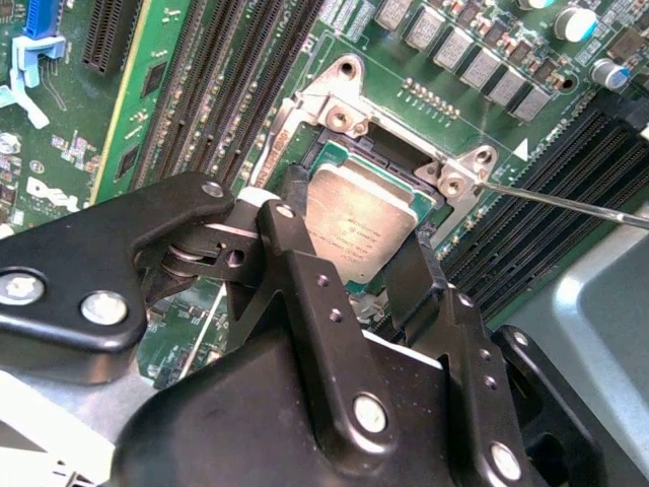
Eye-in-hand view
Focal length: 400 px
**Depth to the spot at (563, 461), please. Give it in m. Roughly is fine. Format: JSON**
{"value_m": 0.09}

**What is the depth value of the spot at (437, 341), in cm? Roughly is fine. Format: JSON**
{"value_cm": 10}

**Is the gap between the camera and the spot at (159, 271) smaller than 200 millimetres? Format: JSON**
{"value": true}

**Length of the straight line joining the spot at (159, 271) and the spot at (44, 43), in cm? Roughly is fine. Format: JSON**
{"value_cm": 8}

